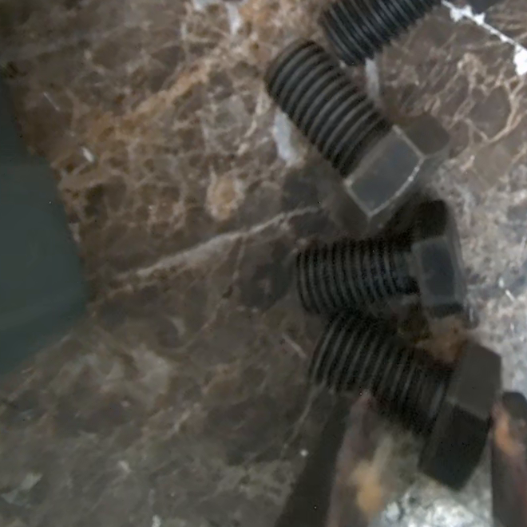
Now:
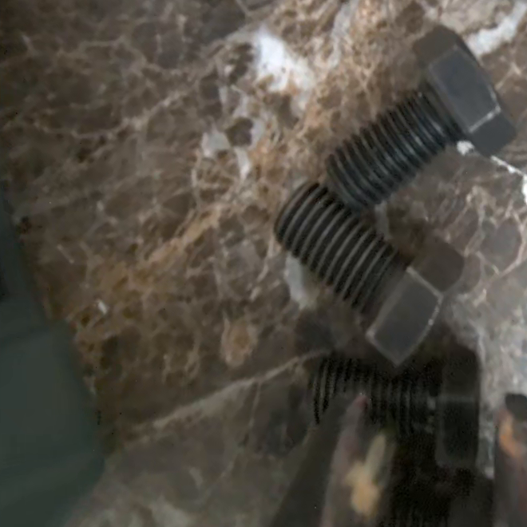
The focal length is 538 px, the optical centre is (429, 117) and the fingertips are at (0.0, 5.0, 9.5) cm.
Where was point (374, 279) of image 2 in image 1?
[359, 136]
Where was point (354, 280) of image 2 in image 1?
[338, 137]
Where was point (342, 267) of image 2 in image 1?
[328, 125]
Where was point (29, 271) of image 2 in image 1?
[15, 115]
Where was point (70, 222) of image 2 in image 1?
[57, 69]
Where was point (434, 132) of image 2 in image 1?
out of view
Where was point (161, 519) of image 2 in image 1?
[143, 366]
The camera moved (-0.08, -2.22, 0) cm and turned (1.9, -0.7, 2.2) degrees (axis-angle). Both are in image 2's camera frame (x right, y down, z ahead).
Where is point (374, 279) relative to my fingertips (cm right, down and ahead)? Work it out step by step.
Match in image 1: (359, 136)
Lens distortion: small, but non-square pixels can throw off triangulation
Depth: about 9.6 cm
Right of the camera: about -1.0 cm
Down from the camera: about 2.7 cm
Offset = (right, down, depth) - fingertips = (-1.0, 2.7, 9.6) - (0.0, 5.0, 9.5) = (-1.0, -2.3, 0.1) cm
If I closed now, would that point be between the fingertips? no
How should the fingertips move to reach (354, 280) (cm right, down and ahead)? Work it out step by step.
Match in image 1: (338, 137)
Lens distortion: small, but non-square pixels can throw off triangulation
Depth: about 9.6 cm
Right of the camera: about -1.3 cm
Down from the camera: about 2.7 cm
Offset = (right, down, depth) - fingertips = (-1.3, 2.7, 9.6) - (0.0, 5.0, 9.5) = (-1.3, -2.3, 0.1) cm
If I closed now, would that point be between the fingertips? no
